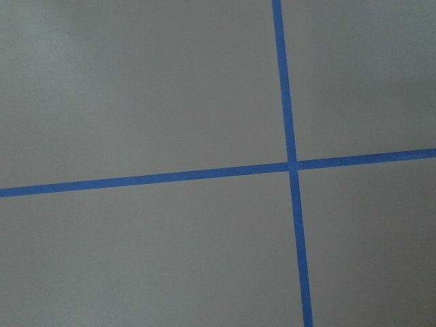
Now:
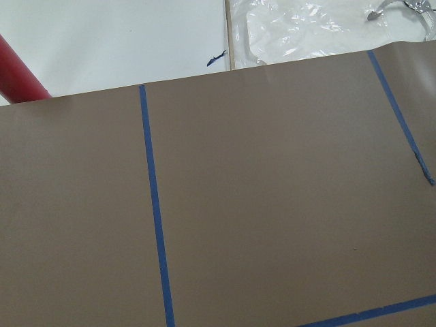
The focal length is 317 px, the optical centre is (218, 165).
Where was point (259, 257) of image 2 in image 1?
[399, 71]
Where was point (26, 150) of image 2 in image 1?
out of view
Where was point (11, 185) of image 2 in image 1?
out of view
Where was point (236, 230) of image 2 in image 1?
[374, 36]
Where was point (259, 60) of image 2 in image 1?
out of view
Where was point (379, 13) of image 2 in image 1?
out of view
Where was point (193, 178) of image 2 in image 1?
out of view
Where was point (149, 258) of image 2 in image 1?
[265, 61]
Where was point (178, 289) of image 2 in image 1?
[298, 97]
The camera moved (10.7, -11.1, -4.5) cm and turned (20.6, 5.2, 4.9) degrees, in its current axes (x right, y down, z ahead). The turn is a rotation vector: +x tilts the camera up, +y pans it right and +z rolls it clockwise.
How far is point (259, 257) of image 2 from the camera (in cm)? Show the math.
Same point in image 1: (399, 71)
Lens distortion: small
Without the rotation = (399, 71) rotated by (-20.6, -5.2, -4.9) degrees = (352, 177)
Shift in x = 352 − 259 = 93 px
Pixels from centre = 352 − 218 = 134 px
Depth = (focal length × move right − pixels from centre × move ahead) / shift = (317 × 10.7 − 134 × (-4.5)) / 93 = (3391.9 − (-603)) / 93 = 3994.9 / 93 = 43.0 cm
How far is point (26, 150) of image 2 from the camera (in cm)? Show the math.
Same point in image 1: out of view, so can't triangulate
Depth ≈ 48.1 cm
